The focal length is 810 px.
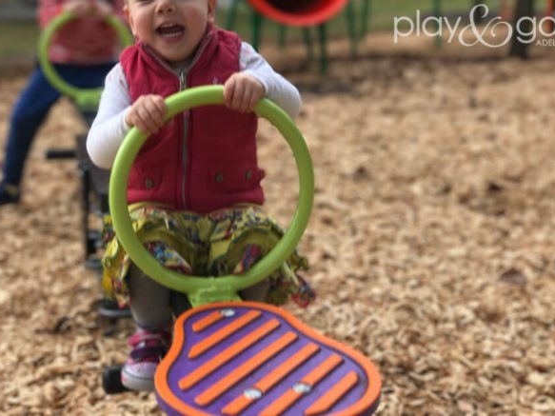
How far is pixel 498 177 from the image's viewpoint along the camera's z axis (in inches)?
165

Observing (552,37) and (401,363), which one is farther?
(552,37)

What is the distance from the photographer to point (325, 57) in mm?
7140

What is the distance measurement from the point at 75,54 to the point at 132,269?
2132 millimetres

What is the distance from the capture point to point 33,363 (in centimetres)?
256

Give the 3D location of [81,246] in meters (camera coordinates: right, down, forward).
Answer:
(-0.85, 0.17, 3.54)

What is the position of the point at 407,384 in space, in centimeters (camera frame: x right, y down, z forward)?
(38, 51, 238)

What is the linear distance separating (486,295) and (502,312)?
0.49 feet

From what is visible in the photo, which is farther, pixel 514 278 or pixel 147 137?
pixel 514 278

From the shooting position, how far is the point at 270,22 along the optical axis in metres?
10.6

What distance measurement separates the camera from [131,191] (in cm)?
192

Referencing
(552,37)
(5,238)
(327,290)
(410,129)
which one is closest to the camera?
(327,290)

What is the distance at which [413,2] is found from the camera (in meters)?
12.4

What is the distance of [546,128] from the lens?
4.99 metres

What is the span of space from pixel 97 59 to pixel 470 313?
6.78 feet

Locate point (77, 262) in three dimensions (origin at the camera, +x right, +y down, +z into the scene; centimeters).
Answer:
(-83, 22, 337)

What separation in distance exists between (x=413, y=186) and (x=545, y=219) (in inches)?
28.7

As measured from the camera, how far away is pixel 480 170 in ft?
14.1

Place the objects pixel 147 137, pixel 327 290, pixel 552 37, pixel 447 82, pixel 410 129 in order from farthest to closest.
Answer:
1. pixel 552 37
2. pixel 447 82
3. pixel 410 129
4. pixel 327 290
5. pixel 147 137

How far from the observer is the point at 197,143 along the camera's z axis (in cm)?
186

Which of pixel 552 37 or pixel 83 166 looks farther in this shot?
pixel 552 37

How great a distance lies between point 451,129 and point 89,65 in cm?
237

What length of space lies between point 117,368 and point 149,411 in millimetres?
337
